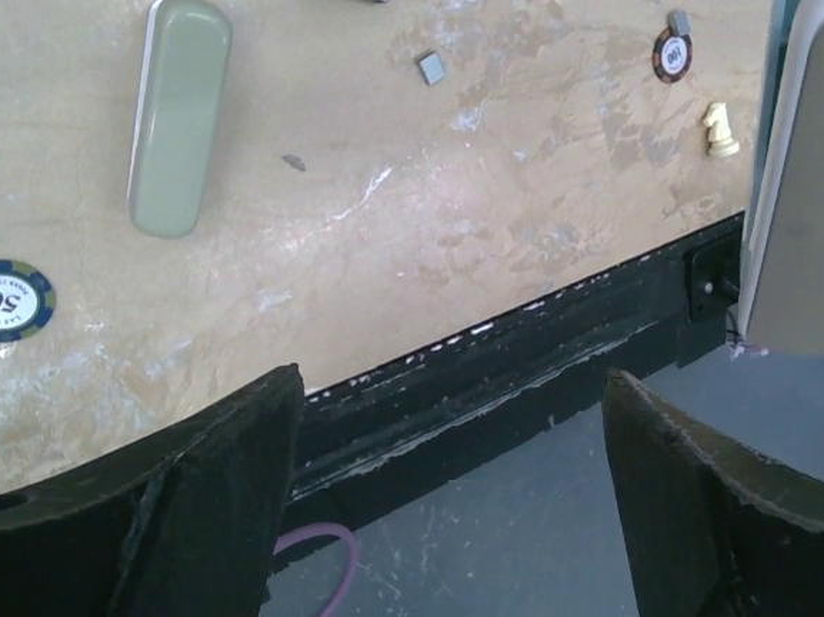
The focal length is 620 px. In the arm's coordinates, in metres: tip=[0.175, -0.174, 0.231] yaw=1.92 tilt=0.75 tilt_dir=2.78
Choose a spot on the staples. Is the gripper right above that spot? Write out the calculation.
Staples: pixel (431, 67)
Going straight down, the gripper lands at: (250, 218)
Gap right in the image ≈ 0.108 m
Gap up in the image ≈ 0.080 m
Image right, in the arm's axes = (cos(yaw), sin(yaw)) = (cos(1.92), sin(1.92)) = (-0.342, 0.940)
Image up, in the arm's axes = (-sin(yaw), cos(yaw)) = (-0.940, -0.342)
Move = gap right * image right + gap up * image up = 0.108 * (-0.342, 0.940) + 0.080 * (-0.940, -0.342) = (-0.112, 0.074) m
Goal = tip + move = (0.175, -0.174) + (-0.112, 0.074) = (0.063, -0.100) m
Length of the move = sqrt((-0.112)^2 + 0.074^2) = 0.134 m
Lined up (within 0.02 m)? 0.134 >= 0.02, so no
